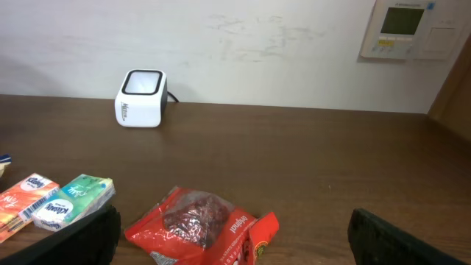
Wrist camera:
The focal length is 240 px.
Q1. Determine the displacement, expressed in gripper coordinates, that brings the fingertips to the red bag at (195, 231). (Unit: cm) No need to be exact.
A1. 4 to the left, 13 down, 11 forward

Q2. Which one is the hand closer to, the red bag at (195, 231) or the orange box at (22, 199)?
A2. red bag

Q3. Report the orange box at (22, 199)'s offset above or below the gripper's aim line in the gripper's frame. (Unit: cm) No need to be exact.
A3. 12 down

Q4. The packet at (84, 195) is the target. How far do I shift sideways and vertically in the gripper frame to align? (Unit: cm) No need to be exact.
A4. 18 to the left, 12 down

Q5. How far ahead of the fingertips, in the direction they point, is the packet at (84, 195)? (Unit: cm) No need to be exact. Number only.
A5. 16

